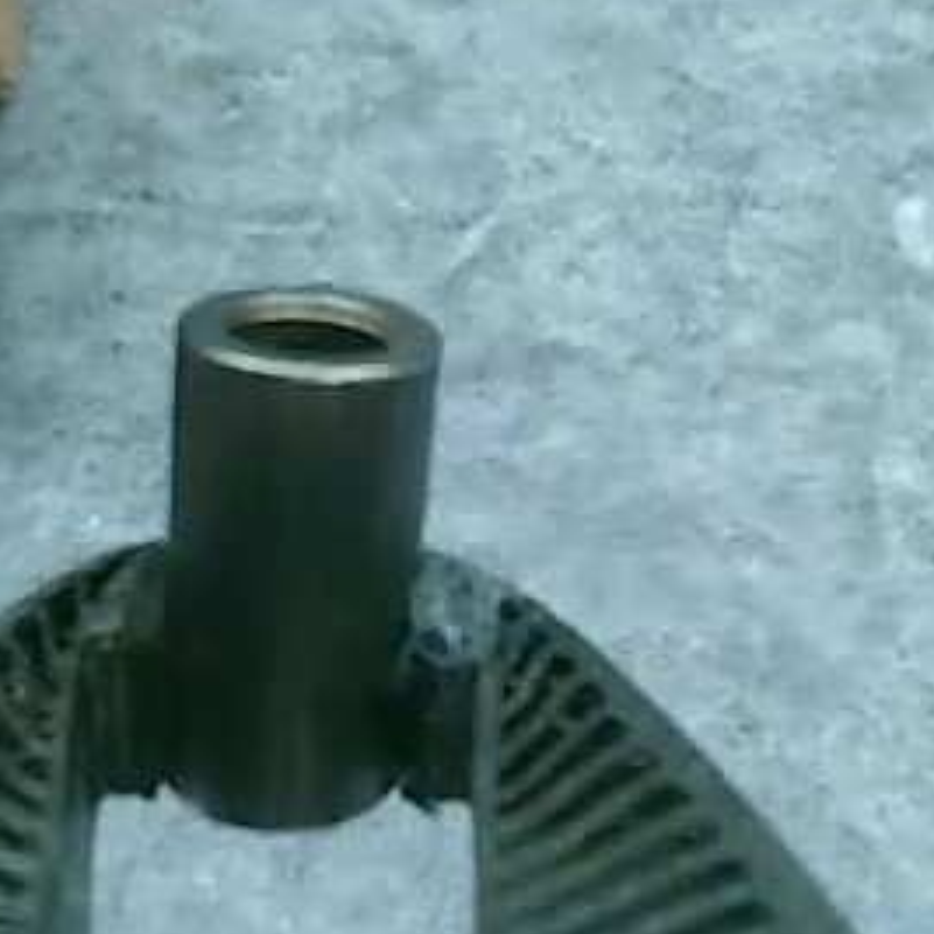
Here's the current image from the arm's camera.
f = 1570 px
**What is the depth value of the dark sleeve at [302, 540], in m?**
0.104 m.

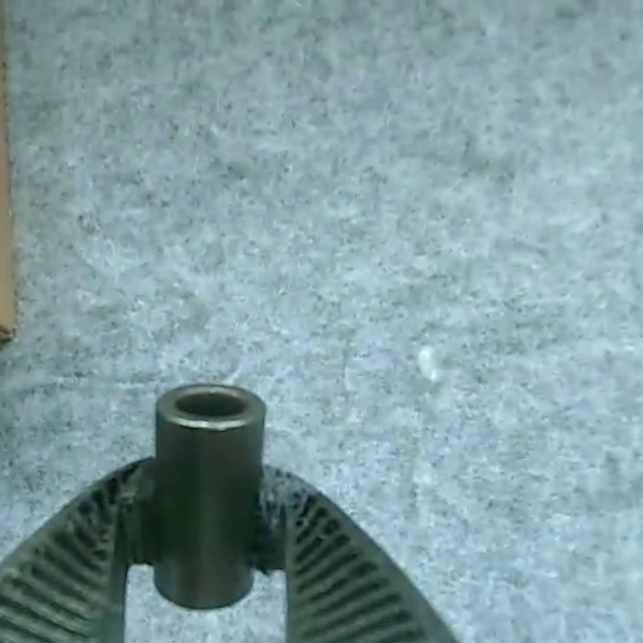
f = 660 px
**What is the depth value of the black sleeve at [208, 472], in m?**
0.104 m.

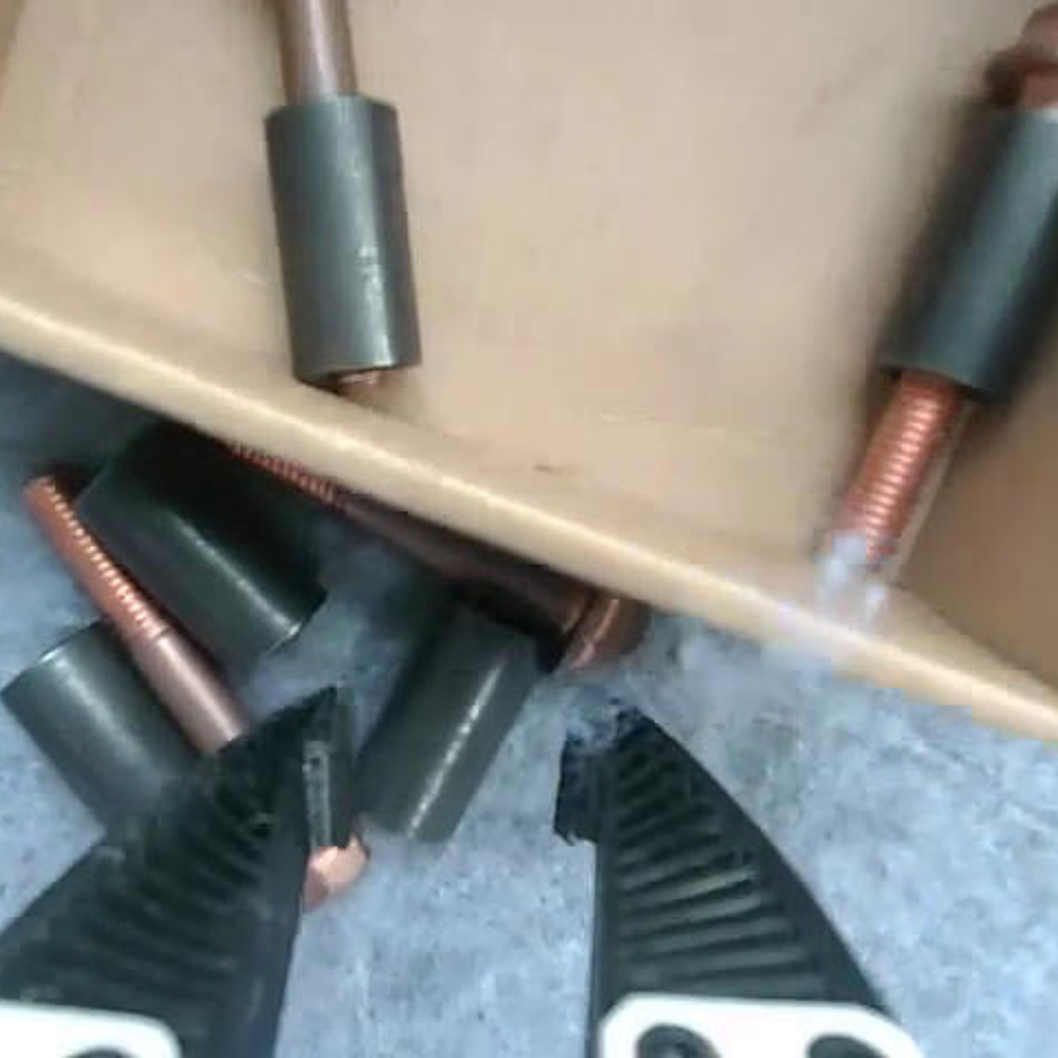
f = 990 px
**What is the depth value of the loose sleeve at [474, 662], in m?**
0.141 m.

